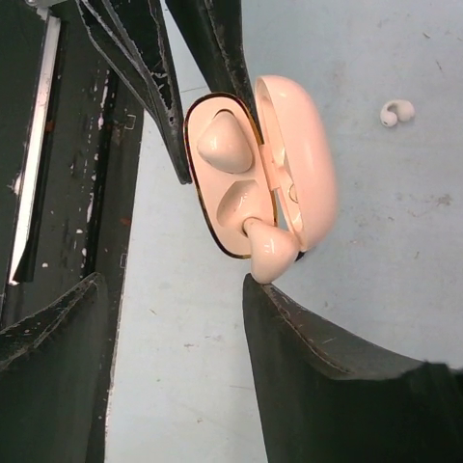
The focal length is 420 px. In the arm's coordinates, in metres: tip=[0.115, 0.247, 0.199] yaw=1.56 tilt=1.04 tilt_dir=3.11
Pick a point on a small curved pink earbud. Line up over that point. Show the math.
Small curved pink earbud: pixel (275, 246)
Where the gripper would land: (167, 290)
Error right in the image ≈ 0.029 m
Error up in the image ≈ 0.009 m
Image right, in the arm's axes = (cos(yaw), sin(yaw)) = (cos(1.56), sin(1.56)) = (0.011, 1.000)
Image up, in the arm's axes = (-sin(yaw), cos(yaw)) = (-1.000, 0.011)
Move = error right * image right + error up * image up = 0.029 * (0.011, 1.000) + 0.009 * (-1.000, 0.011) = (-0.009, 0.029) m
Goal = tip + move = (0.115, 0.247) + (-0.009, 0.029) = (0.106, 0.276) m
Distance to move = sqrt((-0.009)^2 + 0.029^2) = 0.030 m
Lined up before moving (within 0.02 m)? 0.030 >= 0.02, so no
